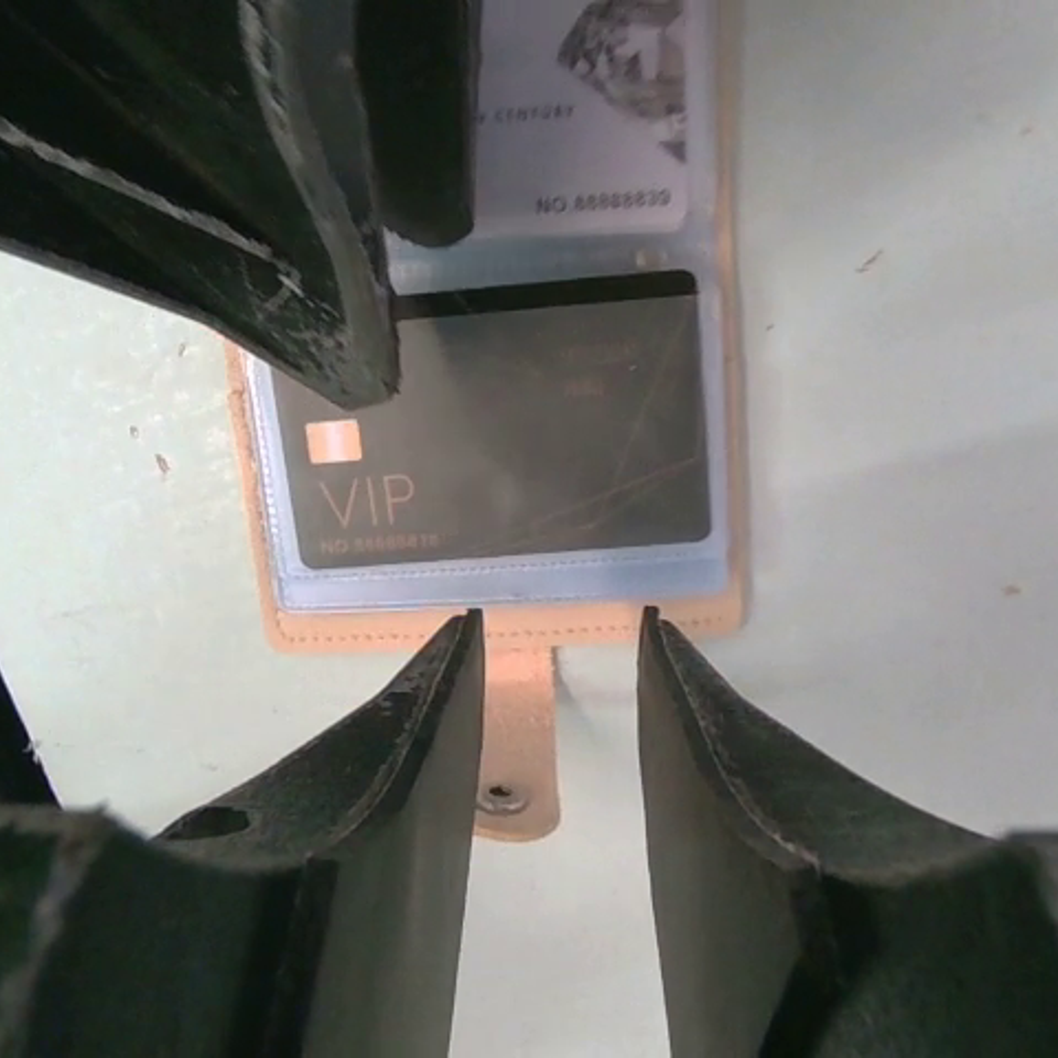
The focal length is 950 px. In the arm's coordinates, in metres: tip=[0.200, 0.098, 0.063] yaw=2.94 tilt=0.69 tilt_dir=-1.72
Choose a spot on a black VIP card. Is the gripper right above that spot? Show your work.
Black VIP card: at (530, 452)
Where the gripper would land: (568, 565)
Gap right in the image ~ -0.008 m
Gap up in the image ~ 0.023 m
Image right, in the arm's axes = (cos(yaw), sin(yaw)) = (cos(2.94), sin(2.94)) = (-0.980, 0.200)
Image up, in the arm's axes = (-sin(yaw), cos(yaw)) = (-0.200, -0.980)
Move = gap right * image right + gap up * image up = -0.008 * (-0.980, 0.200) + 0.023 * (-0.200, -0.980) = (0.003, -0.024) m
Goal = tip + move = (0.200, 0.098) + (0.003, -0.024) = (0.203, 0.074) m
Distance to move = sqrt(0.003**2 + (-0.024)**2) = 0.024 m
Lined up (within 0.02 m)? 0.024 >= 0.02, so no
